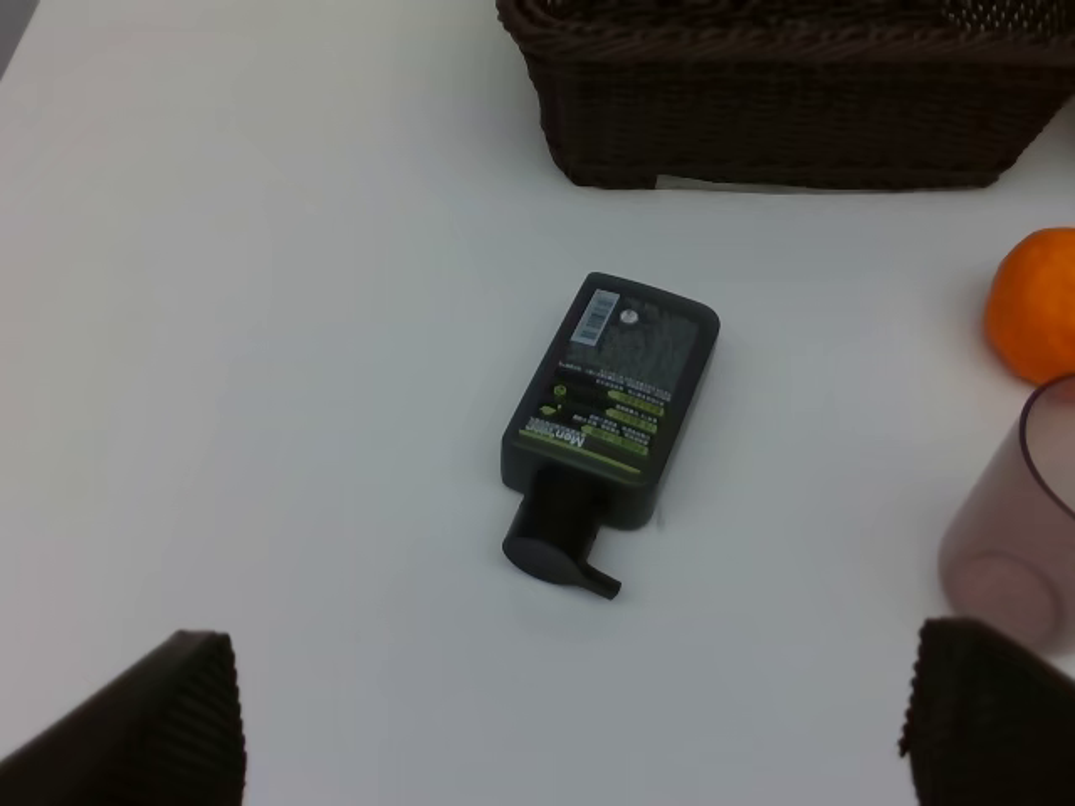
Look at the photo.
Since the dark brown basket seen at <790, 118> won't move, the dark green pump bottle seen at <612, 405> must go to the right in the image to meet it.
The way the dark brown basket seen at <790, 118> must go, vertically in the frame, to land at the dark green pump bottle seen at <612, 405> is down.
